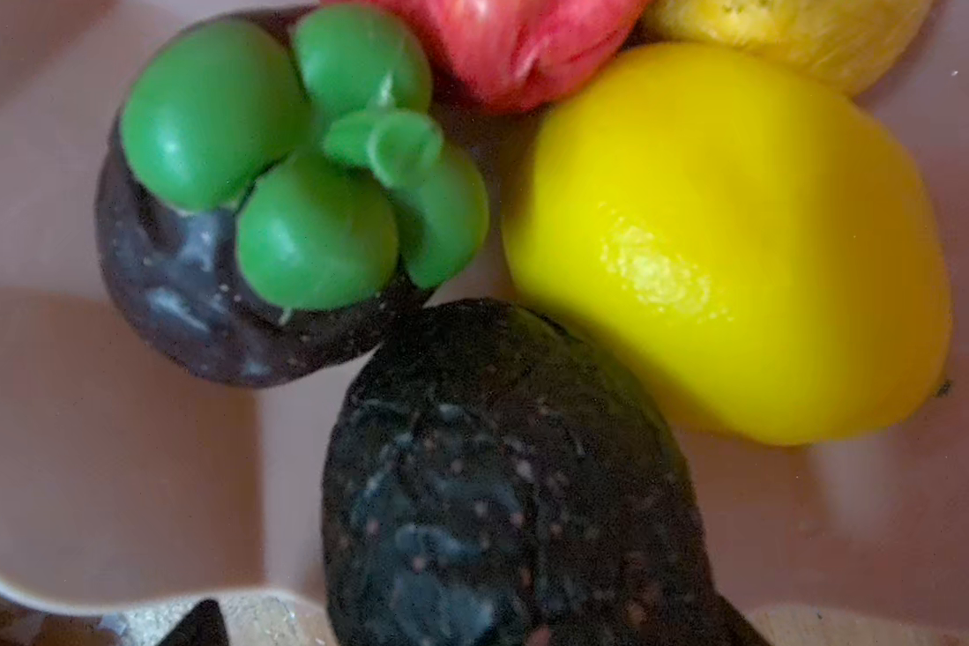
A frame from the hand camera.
Would panning the wrist camera slightly left bring the smooth yellow lemon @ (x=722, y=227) nearer the image centre?

no

Which direction, right or left as seen in the image, should the dark avocado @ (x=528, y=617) be nudged to get it farther from the smooth yellow lemon?

left

Stretching a string straight from the camera to each, which of the smooth yellow lemon or the dark avocado needs more string?

the smooth yellow lemon

Would an on-camera flash light the dark avocado less strongly than the smooth yellow lemon?

no

